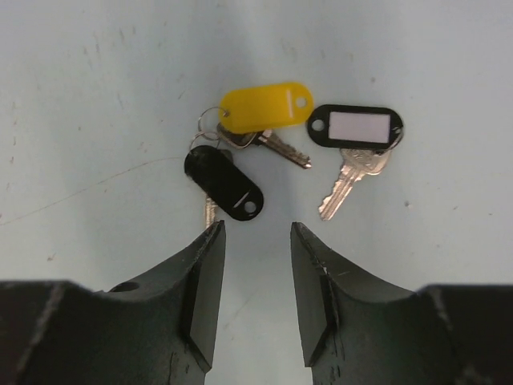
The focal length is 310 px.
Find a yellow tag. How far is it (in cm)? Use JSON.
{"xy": [257, 108], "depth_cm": 17.0}
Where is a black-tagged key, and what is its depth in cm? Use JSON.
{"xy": [225, 184], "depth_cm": 17.6}
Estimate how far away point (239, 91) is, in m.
0.17
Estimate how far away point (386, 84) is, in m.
0.18
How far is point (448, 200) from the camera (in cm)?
18.1
